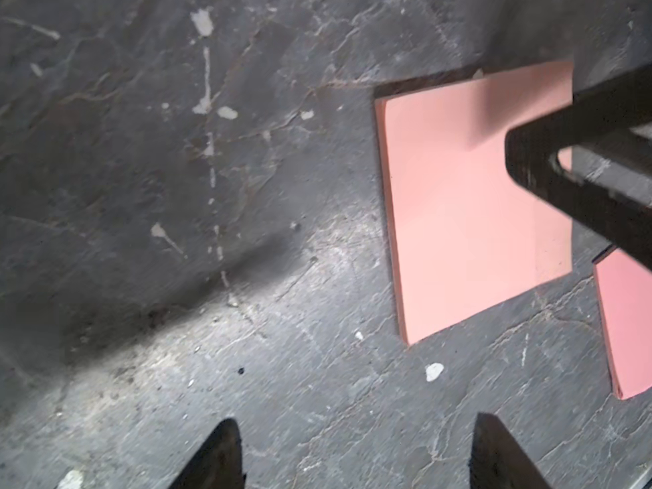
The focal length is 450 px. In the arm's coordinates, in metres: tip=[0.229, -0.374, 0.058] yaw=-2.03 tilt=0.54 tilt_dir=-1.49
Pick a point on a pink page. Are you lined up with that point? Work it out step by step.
Pink page: at (481, 240)
Spot straight below the gripper: (291, 351)
Error right in the picture ~ 0.067 m
Error up in the picture ~ 0.023 m
Picture right, in the arm's axes = (cos(yaw), sin(yaw)) = (cos(-2.03), sin(-2.03)) = (-0.443, -0.896)
Picture up, in the arm's axes = (-sin(yaw), cos(yaw)) = (0.896, -0.443)
Move = error right * picture right + error up * picture up = 0.067 * (-0.443, -0.896) + 0.023 * (0.896, -0.443) = (-0.009, -0.070) m
Goal = tip + move = (0.229, -0.374) + (-0.009, -0.070) = (0.220, -0.444) m
Distance to move = sqrt((-0.009)**2 + (-0.070)**2) = 0.071 m
Lined up (within 0.02 m)? 0.071 >= 0.02, so no
